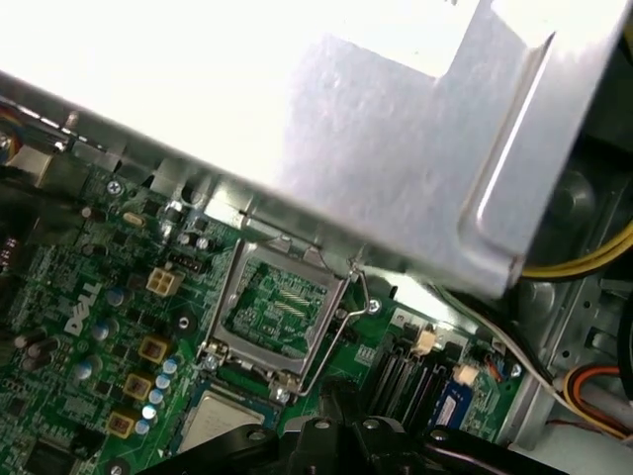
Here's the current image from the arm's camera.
**Question:** Which is further into the scene, the cpu located at <212, 420> or pixel <267, 445>?
**Answer:** The cpu located at <212, 420>.

**Question:** Find out if pixel <382, 401> is farther than 9 cm from the camera
**Answer:** Yes.

**Question:** If I drew a straight line from the cpu located at <212, 420> to pixel <267, 445>, how long would it be?
**Answer:** 8.9 cm.

